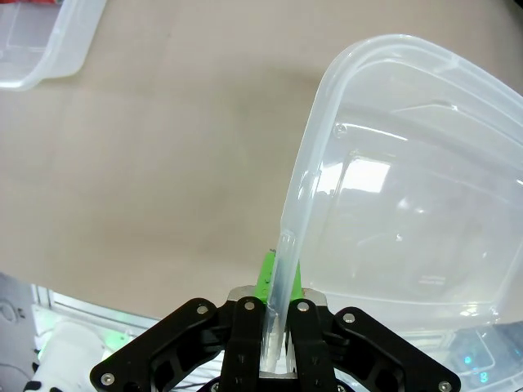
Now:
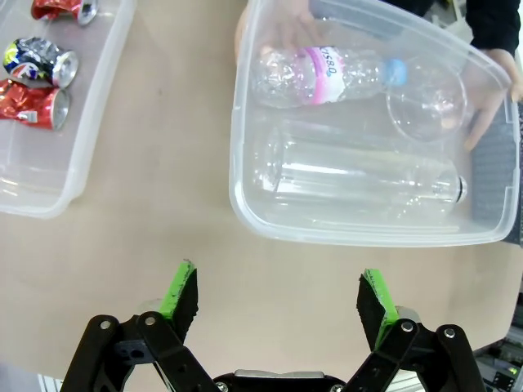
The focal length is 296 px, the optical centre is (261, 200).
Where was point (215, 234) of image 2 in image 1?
[229, 125]
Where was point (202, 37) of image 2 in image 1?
out of view
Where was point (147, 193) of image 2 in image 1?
[152, 70]
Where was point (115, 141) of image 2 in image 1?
[122, 14]
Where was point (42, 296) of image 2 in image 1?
[27, 193]
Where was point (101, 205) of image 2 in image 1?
[98, 85]
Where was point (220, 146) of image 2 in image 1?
[246, 21]
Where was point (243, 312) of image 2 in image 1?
[253, 226]
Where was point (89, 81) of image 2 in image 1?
out of view
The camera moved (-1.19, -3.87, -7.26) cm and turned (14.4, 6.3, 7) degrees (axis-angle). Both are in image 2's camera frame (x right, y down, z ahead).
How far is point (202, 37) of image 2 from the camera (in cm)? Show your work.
Match in image 1: out of view, so can't triangulate
Depth: about 36.7 cm
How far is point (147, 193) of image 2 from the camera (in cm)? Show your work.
Match in image 1: (152, 70)
Lens distortion: too large to triangulate
Depth: about 35.4 cm
